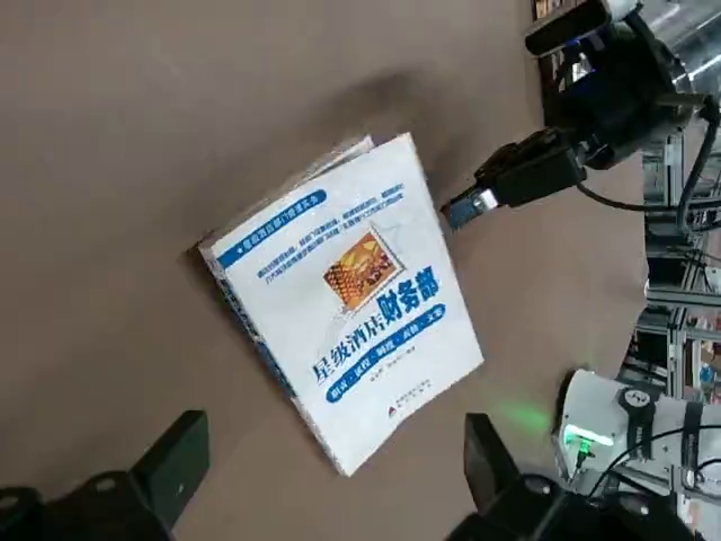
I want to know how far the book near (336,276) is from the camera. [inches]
Estimated at 13.0 inches.
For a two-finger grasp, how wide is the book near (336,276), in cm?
17.2 centimeters
